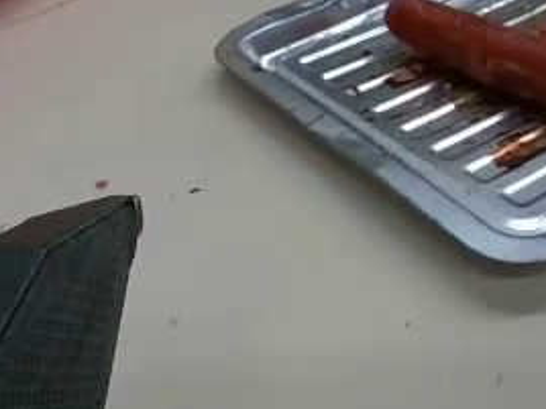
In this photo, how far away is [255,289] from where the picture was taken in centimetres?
17.6

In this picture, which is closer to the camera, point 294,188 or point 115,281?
point 115,281

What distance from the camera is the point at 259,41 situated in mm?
257

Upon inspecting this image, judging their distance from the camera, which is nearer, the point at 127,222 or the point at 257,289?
the point at 127,222

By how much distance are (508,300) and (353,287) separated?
0.033 m

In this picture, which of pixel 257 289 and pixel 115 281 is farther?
pixel 257 289

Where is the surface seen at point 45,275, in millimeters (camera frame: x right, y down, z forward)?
(-21, 7, 76)

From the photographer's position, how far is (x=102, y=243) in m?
0.091

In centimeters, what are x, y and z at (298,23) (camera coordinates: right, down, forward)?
(0.8, -6.0, 26.1)

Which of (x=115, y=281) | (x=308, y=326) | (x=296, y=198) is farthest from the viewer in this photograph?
(x=296, y=198)

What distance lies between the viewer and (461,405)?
141 mm

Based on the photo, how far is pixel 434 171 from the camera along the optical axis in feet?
0.624

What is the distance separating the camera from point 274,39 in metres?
0.257

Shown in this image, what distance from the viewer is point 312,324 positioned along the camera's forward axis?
0.164 meters

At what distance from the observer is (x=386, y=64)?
0.782 feet

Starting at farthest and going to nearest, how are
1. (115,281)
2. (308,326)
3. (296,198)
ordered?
(296,198) > (308,326) > (115,281)

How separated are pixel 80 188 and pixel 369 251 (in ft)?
0.284

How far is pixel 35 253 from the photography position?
77 millimetres

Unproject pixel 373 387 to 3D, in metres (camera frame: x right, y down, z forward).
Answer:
(0.019, 0.034, 0.149)

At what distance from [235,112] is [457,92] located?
6.5 centimetres

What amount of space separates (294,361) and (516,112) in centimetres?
9.6

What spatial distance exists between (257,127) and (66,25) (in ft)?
0.401
